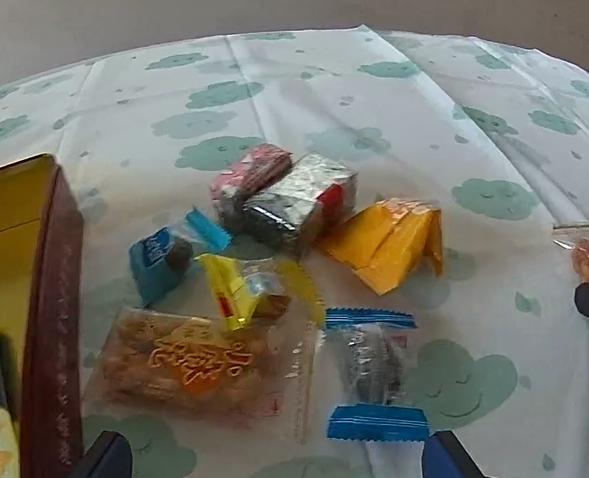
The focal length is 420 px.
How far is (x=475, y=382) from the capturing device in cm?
17.8

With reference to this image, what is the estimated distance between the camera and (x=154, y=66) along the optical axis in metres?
0.429

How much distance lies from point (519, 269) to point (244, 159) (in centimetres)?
17.3

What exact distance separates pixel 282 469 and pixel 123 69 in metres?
0.445

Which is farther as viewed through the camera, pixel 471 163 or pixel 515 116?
pixel 515 116

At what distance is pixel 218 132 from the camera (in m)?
0.320

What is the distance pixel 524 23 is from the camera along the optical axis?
1140mm

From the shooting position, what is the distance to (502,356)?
18.8 centimetres

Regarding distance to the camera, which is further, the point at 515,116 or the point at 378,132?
the point at 515,116

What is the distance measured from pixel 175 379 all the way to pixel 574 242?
0.790 feet

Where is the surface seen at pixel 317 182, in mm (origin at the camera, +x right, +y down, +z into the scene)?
(12, -31, 231)

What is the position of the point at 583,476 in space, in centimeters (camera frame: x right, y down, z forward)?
(13.9, 10.2, 14.2)

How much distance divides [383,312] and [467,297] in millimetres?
59

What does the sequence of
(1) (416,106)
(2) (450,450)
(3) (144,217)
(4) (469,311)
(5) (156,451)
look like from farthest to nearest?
1. (1) (416,106)
2. (3) (144,217)
3. (4) (469,311)
4. (5) (156,451)
5. (2) (450,450)

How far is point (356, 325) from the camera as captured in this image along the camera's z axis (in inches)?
7.11

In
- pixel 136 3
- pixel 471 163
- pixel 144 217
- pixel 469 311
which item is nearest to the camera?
pixel 469 311

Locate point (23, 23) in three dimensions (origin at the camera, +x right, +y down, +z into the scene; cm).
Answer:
(-71.1, -63.4, 87.6)

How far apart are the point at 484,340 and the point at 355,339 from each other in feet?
0.238

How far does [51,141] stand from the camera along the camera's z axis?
1.066 feet

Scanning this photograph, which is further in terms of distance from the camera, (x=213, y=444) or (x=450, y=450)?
(x=213, y=444)

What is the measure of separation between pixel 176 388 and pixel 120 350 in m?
0.032

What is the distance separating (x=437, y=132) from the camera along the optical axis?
0.330m

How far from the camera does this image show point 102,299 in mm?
207
